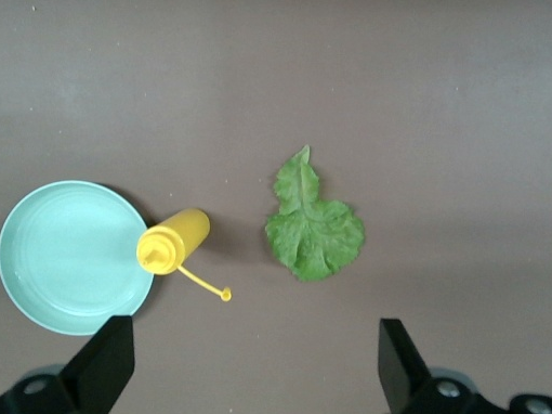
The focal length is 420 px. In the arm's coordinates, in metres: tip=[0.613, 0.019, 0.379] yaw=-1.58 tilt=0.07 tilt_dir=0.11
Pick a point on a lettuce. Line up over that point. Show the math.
Lettuce: at (314, 227)
Spot straight below the gripper: (278, 207)
Offset right in the image ≈ 0.045 m
Offset up in the image ≈ -0.025 m
Image right, in the arm's axes = (cos(yaw), sin(yaw)) = (cos(-1.58), sin(-1.58)) = (-0.009, -1.000)
Image up, in the arm's axes = (-sin(yaw), cos(yaw)) = (1.000, -0.009)
Move = offset right × image right + offset up × image up = 0.045 × (-0.009, -1.000) + (-0.025) × (1.000, -0.009) = (-0.025, -0.045) m
New position = tip + move = (0.613, 0.019) + (-0.025, -0.045) = (0.588, -0.026) m
Length of the move = √((-0.025)² + (-0.045)²) = 0.051 m
Lined up before the move (within 0.02 m)? 0.051 ≥ 0.02, so no
